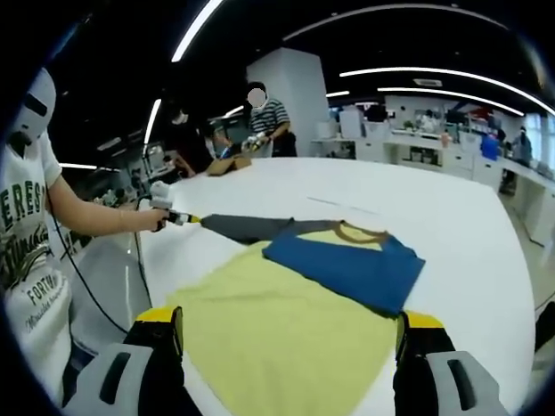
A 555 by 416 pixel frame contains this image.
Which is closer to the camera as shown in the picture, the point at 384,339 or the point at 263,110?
the point at 384,339

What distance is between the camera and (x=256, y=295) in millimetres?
303

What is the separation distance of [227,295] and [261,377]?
171 millimetres

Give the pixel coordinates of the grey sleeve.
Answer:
(249, 228)

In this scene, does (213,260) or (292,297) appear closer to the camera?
(292,297)

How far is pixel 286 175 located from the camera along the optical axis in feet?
3.185

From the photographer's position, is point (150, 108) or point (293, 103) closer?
point (293, 103)

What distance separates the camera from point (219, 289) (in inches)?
13.05

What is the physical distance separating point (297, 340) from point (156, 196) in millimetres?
500

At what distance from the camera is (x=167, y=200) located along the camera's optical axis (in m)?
0.482

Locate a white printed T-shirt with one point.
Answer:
(27, 226)

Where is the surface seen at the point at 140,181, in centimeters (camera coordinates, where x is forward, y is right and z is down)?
(395.1, -358.2, -76.7)

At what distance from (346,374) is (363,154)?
2.448m

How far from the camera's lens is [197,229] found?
0.596 metres

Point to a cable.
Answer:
[99, 302]

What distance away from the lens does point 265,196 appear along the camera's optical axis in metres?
0.745

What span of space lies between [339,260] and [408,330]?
0.278 m

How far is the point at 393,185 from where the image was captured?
2.020 ft

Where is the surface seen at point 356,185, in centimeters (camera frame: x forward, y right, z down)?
(67.0, 29.9, -8.8)

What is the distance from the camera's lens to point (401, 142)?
1.854 meters
